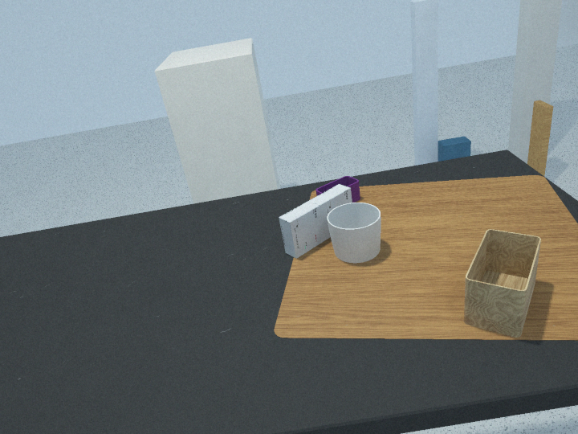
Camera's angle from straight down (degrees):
61°
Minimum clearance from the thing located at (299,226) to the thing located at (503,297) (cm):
22 centimetres
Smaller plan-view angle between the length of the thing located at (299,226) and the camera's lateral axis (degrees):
40°
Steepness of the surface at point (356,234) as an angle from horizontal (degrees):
88°
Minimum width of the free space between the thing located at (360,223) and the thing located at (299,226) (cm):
2 centimetres
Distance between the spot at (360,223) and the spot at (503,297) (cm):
25 centimetres
